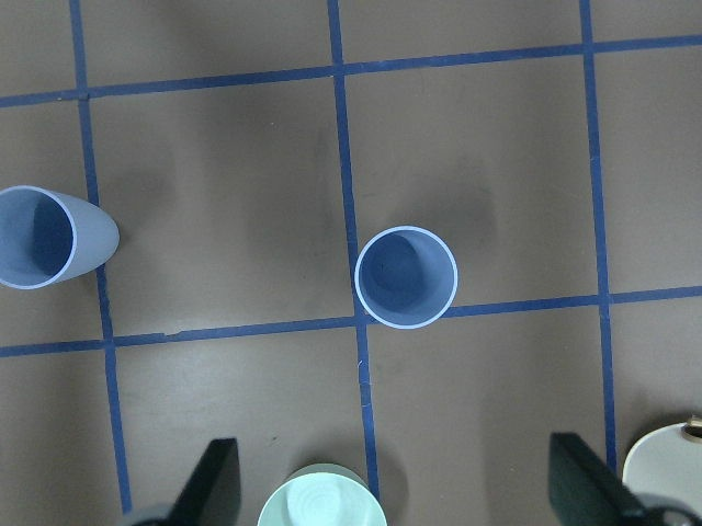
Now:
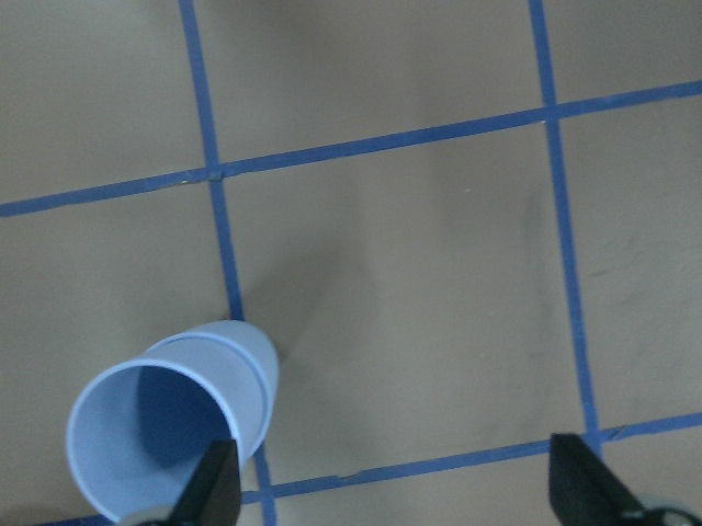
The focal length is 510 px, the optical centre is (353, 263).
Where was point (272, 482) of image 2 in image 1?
[114, 334]
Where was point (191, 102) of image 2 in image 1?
[68, 39]
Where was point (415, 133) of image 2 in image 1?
[236, 76]
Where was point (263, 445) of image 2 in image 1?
[108, 304]
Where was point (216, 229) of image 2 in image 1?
[81, 137]
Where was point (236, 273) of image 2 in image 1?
[95, 172]
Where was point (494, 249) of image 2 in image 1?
[291, 169]
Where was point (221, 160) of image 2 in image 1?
[88, 84]
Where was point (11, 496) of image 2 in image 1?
out of view
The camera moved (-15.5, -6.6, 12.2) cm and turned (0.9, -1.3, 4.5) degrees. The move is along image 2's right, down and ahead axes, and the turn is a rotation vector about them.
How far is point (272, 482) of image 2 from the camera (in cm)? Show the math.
Same point in image 1: (114, 334)
Lens distortion: small
With the camera's turn undone = (114, 334) rotated by (-0.9, 1.3, -4.5) degrees = (134, 359)
Parallax in x = 134 - 272 = -138 px
Pixels from centre = 134 - 353 = -219 px
Depth = (focal length × move right - pixels from centre × move ahead) / parallax = (510 × (-15.5) - (-219) × 12.2) / (-138) = (-7905 - (-2671.8)) / (-138) = -5233.2 / (-138) = 37.9 cm
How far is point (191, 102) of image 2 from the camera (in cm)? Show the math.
Same point in image 1: (68, 39)
Lens distortion: small
With the camera's turn undone = (68, 39) rotated by (-0.9, 1.3, -4.5) degrees = (69, 73)
Parallax in x = 69 - 191 = -122 px
Pixels from centre = 69 - 353 = -284 px
Depth = (focal length × move right - pixels from centre × move ahead) / parallax = (510 × (-15.5) - (-284) × 12.2) / (-122) = (-7905 - (-3464.8)) / (-122) = -4440.2 / (-122) = 36.4 cm
